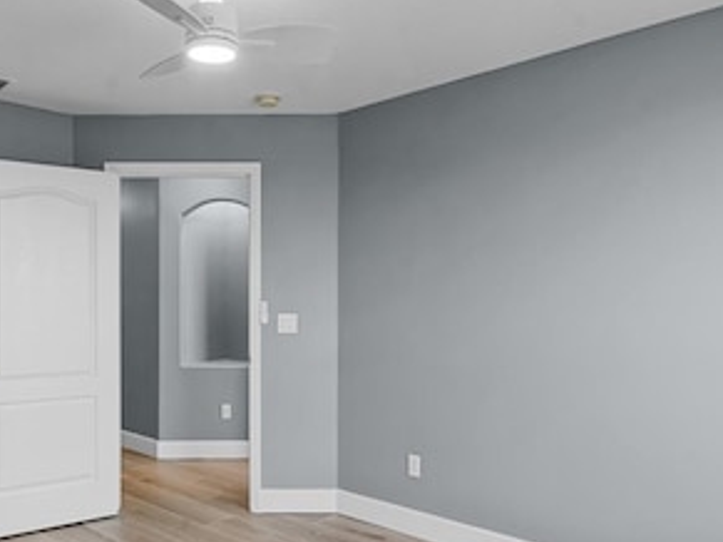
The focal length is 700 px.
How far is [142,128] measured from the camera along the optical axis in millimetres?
4318

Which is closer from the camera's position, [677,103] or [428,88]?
[677,103]

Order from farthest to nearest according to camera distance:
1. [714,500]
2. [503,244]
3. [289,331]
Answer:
[289,331] > [503,244] > [714,500]

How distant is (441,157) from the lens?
13.0ft

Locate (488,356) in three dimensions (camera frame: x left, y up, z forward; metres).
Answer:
(-0.64, -0.45, 3.74)

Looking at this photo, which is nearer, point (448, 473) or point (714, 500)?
point (714, 500)

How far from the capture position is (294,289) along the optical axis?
4.41 meters

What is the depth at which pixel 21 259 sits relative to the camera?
3786 mm

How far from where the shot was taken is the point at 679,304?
3.13m

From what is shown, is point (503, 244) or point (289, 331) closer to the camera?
point (503, 244)

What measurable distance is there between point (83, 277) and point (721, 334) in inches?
129

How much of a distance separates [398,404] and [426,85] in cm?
181

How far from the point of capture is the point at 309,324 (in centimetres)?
441

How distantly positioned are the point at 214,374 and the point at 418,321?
2.57 m

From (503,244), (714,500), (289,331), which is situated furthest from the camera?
(289,331)

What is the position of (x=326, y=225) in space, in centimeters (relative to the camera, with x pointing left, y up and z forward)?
(24, 28, 444)

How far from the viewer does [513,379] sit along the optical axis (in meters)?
3.64

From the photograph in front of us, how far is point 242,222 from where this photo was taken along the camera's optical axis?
6.78 m

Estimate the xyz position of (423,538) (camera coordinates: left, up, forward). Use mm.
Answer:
(-327, -1502, 3927)

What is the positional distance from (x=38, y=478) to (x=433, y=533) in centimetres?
226

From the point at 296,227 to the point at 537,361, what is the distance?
5.60ft

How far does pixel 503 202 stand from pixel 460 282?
0.47 meters

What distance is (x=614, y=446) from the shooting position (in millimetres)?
3280
